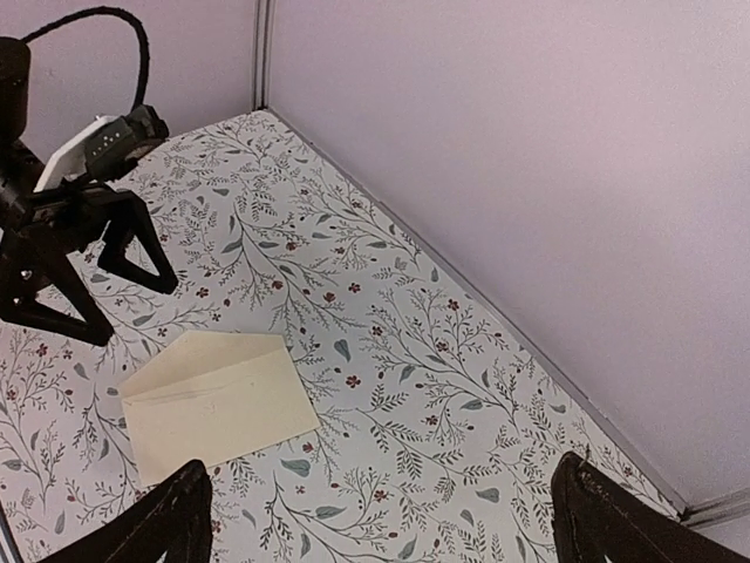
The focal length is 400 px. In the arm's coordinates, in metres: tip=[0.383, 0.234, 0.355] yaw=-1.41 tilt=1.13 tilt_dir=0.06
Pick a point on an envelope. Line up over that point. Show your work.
Envelope: pixel (219, 398)
Going straight down, the gripper lands at: (316, 534)
Offset right in the image ≈ -0.119 m
Offset up in the image ≈ 0.143 m
Image right, in the arm's axes = (cos(yaw), sin(yaw)) = (cos(-1.41), sin(-1.41)) = (0.160, -0.987)
Image up, in the arm's axes = (-sin(yaw), cos(yaw)) = (0.987, 0.160)
Move = offset right × image right + offset up × image up = -0.119 × (0.160, -0.987) + 0.143 × (0.987, 0.160) = (0.122, 0.140) m
New position = tip + move = (0.383, 0.234) + (0.122, 0.140) = (0.505, 0.374) m
Distance to move = √(0.122² + 0.140²) = 0.186 m
Lined up to begin with (within 0.02 m)? 0.186 ≥ 0.02, so no
